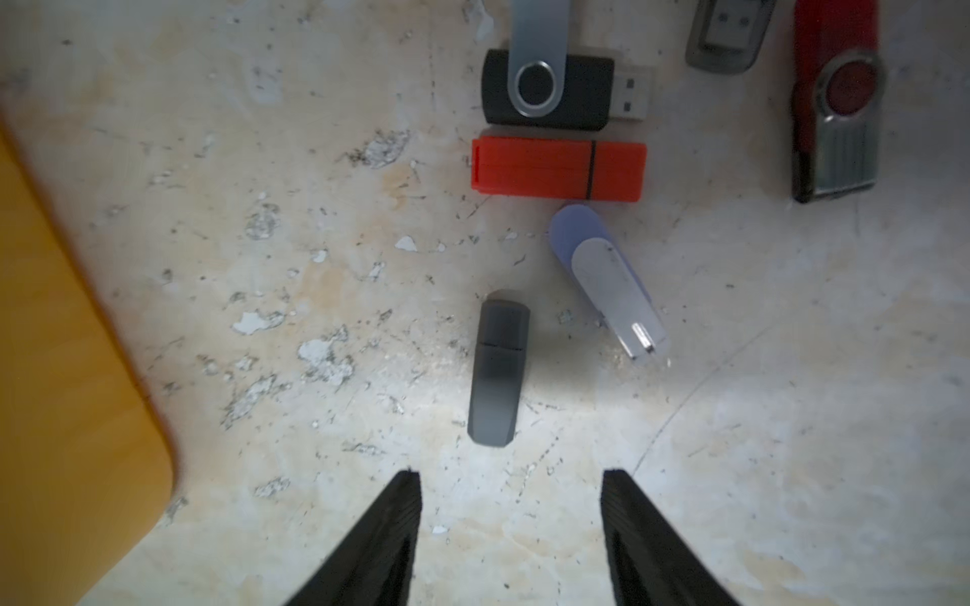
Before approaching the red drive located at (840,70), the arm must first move 90 mm to the right and 98 mm up.
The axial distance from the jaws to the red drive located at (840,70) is 49 mm.
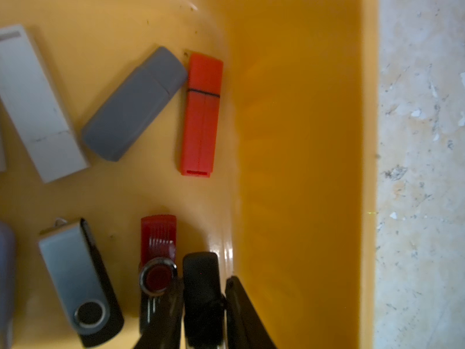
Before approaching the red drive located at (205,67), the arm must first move 2 mm to the left and 89 mm up.
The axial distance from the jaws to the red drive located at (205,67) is 44 mm.
